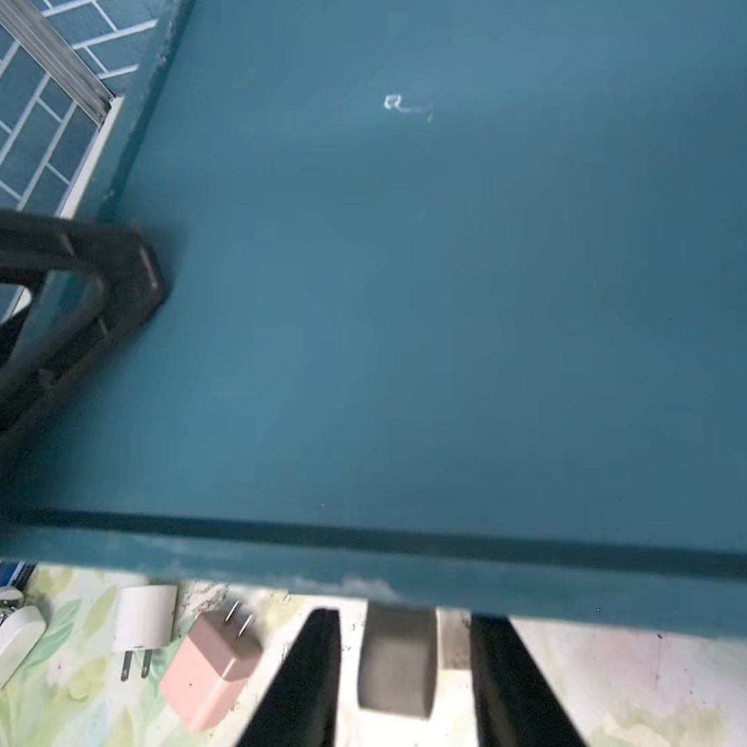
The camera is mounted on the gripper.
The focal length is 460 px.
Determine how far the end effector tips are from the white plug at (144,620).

10.6 inches

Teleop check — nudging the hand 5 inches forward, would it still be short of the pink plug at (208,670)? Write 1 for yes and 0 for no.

0

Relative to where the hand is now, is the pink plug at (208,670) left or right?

left

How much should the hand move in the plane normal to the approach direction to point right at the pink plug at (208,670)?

left 4.2 inches, then down 7.2 inches

